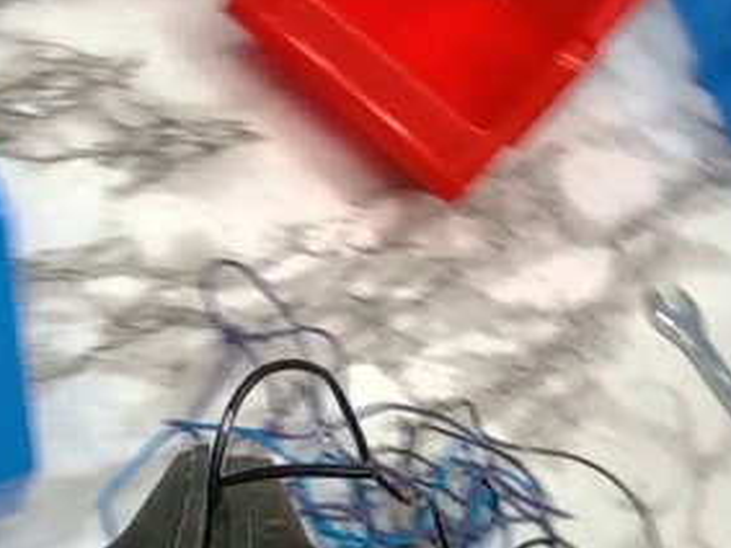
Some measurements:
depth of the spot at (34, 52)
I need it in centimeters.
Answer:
Roughly 37.2 cm from the viewpoint.
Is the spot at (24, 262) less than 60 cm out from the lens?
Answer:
Yep
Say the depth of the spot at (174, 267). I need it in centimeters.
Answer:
Its depth is about 34.8 cm.
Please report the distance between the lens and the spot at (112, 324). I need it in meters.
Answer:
0.325 m, roughly.
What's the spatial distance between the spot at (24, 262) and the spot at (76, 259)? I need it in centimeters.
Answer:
About 1.7 cm.
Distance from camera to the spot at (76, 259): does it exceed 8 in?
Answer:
Yep
